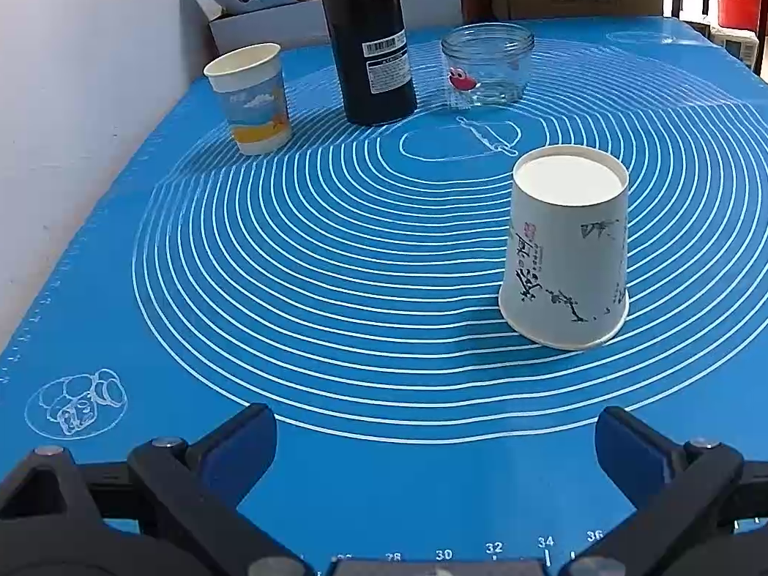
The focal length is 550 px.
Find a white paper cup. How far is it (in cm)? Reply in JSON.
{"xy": [566, 249], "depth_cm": 22.8}
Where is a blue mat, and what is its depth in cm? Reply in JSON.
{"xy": [364, 279], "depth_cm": 31.6}
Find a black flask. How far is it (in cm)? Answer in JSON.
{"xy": [364, 23], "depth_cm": 40.9}
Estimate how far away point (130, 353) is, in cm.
28.9
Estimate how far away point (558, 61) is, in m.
0.552
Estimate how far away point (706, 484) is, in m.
0.078
